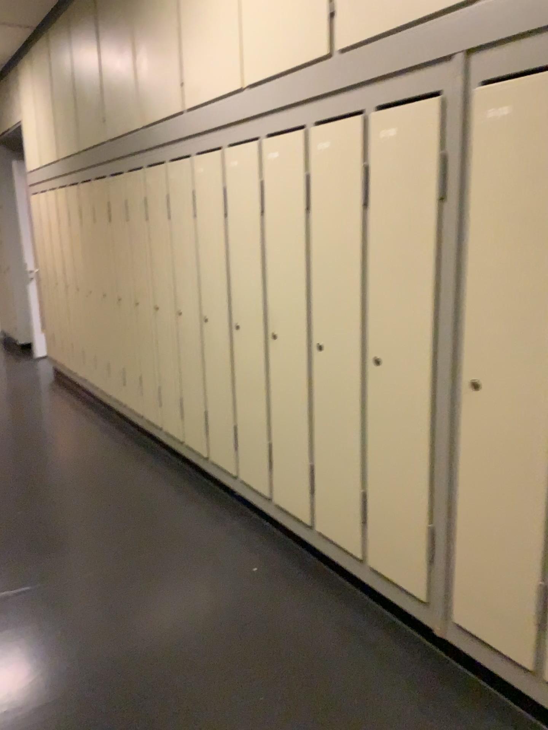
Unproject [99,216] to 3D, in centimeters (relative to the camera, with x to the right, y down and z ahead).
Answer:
(-124, -101, 435)

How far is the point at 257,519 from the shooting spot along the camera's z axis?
9.82 ft

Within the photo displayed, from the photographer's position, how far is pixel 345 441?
227 cm

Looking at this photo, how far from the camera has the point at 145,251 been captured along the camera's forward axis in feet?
12.1

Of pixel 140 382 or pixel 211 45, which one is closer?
pixel 211 45

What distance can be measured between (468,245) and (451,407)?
48 centimetres

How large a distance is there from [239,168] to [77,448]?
90.5 inches

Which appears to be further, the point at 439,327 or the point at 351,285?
the point at 351,285

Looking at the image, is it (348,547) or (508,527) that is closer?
(508,527)

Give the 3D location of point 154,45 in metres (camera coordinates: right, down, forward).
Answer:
(-0.63, -1.65, 3.22)

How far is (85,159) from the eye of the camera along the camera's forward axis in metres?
4.34

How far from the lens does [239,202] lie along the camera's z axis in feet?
8.79

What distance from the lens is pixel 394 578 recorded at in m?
2.14

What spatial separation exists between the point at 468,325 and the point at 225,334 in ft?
4.83

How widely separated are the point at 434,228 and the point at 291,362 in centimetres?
91

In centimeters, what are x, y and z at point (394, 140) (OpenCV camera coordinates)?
(37, -66, 185)

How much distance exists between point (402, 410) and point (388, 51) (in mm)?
1112

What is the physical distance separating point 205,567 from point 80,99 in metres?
3.38

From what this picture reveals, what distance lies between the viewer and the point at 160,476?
11.6 ft

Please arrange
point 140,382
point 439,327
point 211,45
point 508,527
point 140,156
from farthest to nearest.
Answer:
1. point 140,382
2. point 140,156
3. point 211,45
4. point 439,327
5. point 508,527

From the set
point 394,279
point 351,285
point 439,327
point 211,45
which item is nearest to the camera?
point 439,327

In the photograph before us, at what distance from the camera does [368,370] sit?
210cm

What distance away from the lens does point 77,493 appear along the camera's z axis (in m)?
3.32
